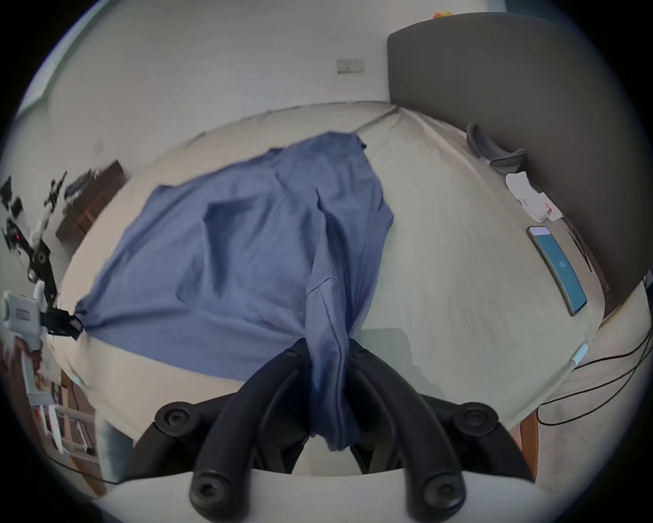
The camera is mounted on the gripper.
- larger camera distance point (174, 251) or point (258, 159): Point (258, 159)
- camera proximity point (235, 364) vs point (292, 127): Point (235, 364)
- camera depth of point (413, 186): 11.2 in
- far object point (332, 114) vs point (338, 185): Point (332, 114)
